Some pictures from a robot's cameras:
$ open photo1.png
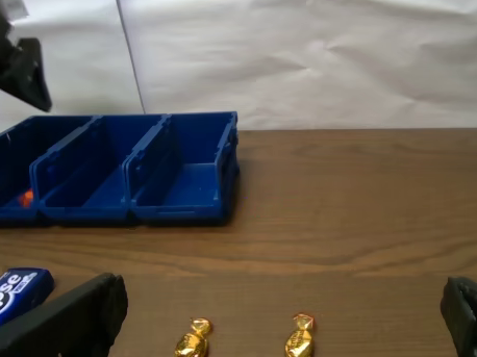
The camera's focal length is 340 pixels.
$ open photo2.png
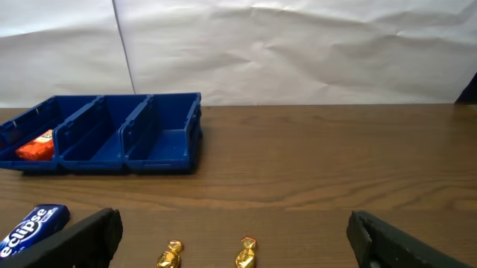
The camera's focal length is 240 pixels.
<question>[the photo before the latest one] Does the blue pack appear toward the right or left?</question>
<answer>Left</answer>
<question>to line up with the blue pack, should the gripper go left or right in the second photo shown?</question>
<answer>Left</answer>
